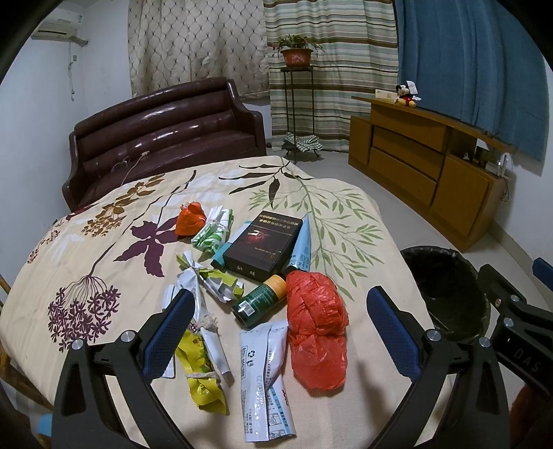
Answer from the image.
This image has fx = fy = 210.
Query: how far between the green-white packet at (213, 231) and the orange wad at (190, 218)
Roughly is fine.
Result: Close to 36 mm.
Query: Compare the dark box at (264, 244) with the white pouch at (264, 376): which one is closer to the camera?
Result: The white pouch sits closer.
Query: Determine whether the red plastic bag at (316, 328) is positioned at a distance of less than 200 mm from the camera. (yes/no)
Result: Yes.
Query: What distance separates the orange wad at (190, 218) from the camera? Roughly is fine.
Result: I'd say 249 mm.
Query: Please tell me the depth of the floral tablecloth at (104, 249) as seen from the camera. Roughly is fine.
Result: 257 mm from the camera.
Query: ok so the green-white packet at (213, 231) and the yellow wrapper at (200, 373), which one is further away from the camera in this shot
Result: The green-white packet is further away.
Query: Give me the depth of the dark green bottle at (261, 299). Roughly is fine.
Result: Estimated at 169 mm.
